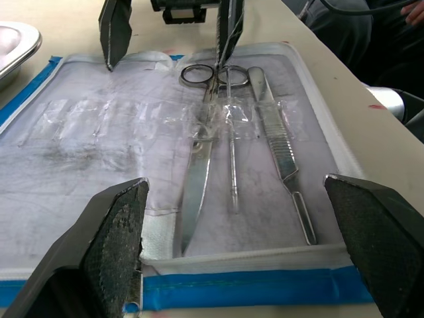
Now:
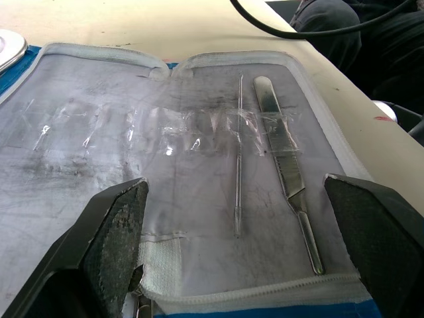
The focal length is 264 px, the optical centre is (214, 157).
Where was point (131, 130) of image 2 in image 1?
[136, 120]
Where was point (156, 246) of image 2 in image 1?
[154, 219]
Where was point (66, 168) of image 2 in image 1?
[78, 154]
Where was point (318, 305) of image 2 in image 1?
[297, 269]
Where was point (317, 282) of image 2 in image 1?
[298, 252]
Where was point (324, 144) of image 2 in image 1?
[316, 129]
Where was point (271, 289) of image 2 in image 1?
[254, 255]
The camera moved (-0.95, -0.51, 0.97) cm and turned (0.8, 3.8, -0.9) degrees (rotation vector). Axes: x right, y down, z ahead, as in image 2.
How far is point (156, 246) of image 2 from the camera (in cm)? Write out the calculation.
Same point in image 1: (154, 219)
Lens distortion: small
Without the rotation = (154, 219) rotated by (-0.8, -3.8, 0.9) degrees = (134, 223)
Parallax in y = 223 − 246 = -23 px
Pixels from centre = 223 − 157 = 66 px
Depth = (focal length × move down − pixels from centre × move ahead) ÷ parallax = (264 × (-0.51) − 66 × 0.97) ÷ (-23) = (-134.64 − 64.02) ÷ (-23) = -198.66 ÷ (-23) = 8.6 cm
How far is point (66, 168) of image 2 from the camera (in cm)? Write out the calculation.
Same point in image 1: (78, 154)
Lens distortion: small
Without the rotation = (78, 154) rotated by (-0.8, -3.8, 0.9) degrees = (55, 155)
Parallax in y = 155 − 168 = -13 px
Pixels from centre = 155 − 157 = -2 px
Depth = (focal length × move down − pixels from centre × move ahead) ÷ parallax = (264 × (-0.51) − (-2) × 0.97) ÷ (-13) = (-134.64 − (-1.94)) ÷ (-13) = -132.7 ÷ (-13) = 10.2 cm
